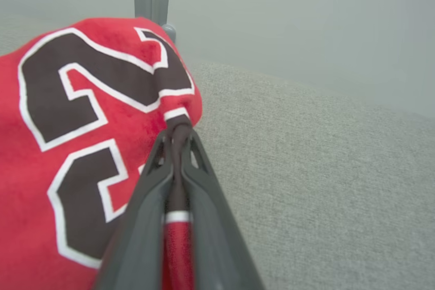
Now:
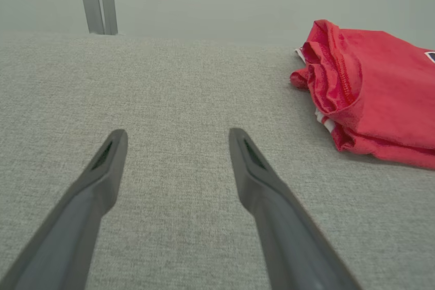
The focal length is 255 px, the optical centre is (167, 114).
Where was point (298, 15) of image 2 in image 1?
[385, 45]
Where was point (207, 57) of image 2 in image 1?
[282, 126]
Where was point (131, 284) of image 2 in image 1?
out of view
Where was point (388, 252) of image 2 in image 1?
out of view
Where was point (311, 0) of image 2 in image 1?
[408, 32]
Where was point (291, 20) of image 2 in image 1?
[376, 50]
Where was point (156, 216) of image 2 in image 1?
out of view
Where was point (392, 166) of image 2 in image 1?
out of view
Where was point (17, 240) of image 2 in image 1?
out of view
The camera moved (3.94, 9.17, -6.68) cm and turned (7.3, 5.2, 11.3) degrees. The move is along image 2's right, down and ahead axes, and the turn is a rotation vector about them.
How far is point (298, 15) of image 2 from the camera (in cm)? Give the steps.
Match in image 1: (385, 45)
Lens distortion: too large to triangulate
Depth ≈ 60.1 cm
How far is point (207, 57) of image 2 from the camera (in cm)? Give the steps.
Match in image 1: (282, 126)
Lens distortion: small
Corrected for the turn = (282, 126) rotated by (-7.3, -5.2, -11.3) degrees = (259, 138)
Disparity in y = 138 - 57 = 81 px
Pixels from centre = 138 - 114 = 24 px
Depth = (focal length × move down - pixels from centre × move ahead) / disparity = (255 × 9.17 - 24 × (-6.68)) / 81 = (2338.35 - (-160.32)) / 81 = 2498.67 / 81 = 30.8 cm
